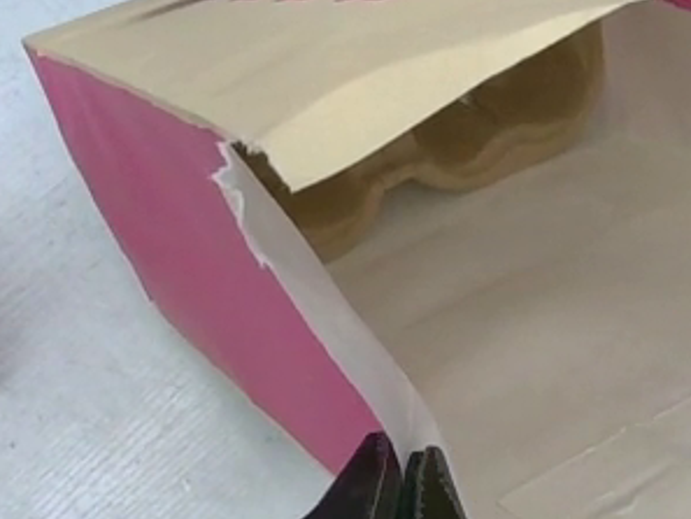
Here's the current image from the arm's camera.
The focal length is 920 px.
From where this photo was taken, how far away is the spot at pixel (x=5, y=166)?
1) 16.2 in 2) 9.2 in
1) 16.2 in
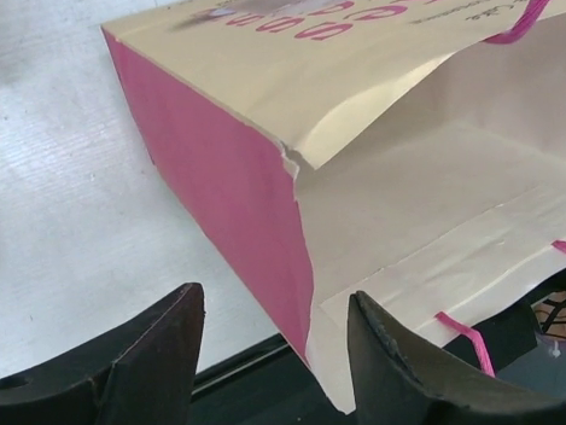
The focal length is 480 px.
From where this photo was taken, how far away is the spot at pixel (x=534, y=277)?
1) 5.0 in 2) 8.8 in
2) 8.8 in
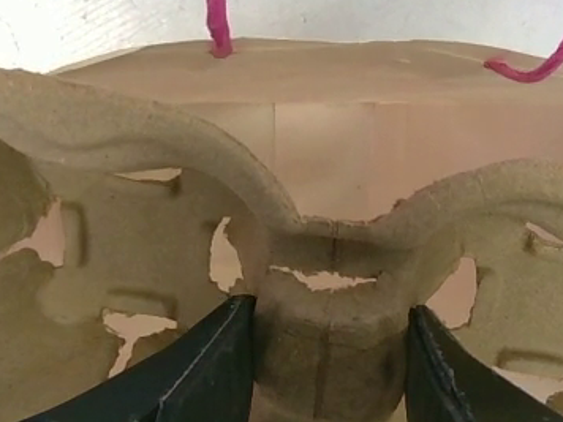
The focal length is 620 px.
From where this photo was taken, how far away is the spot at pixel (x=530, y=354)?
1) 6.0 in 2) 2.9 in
1) 6.0 in
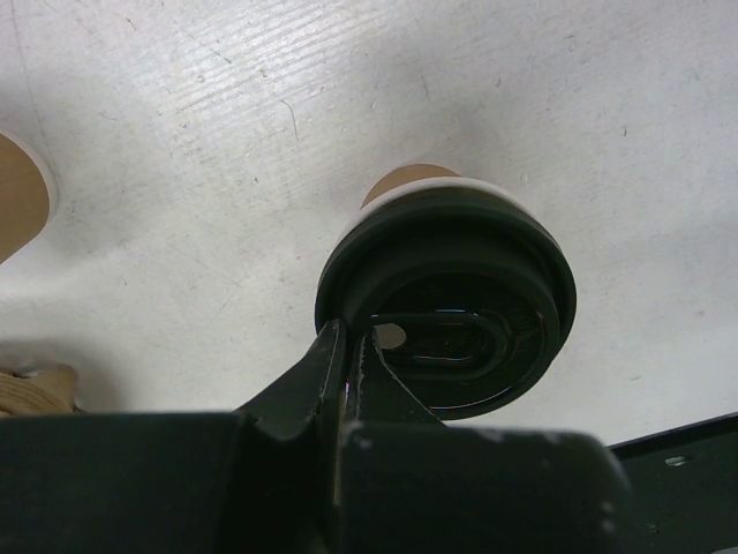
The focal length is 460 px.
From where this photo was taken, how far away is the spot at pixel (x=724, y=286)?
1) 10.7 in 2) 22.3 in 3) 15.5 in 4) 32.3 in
1) 10.7 in
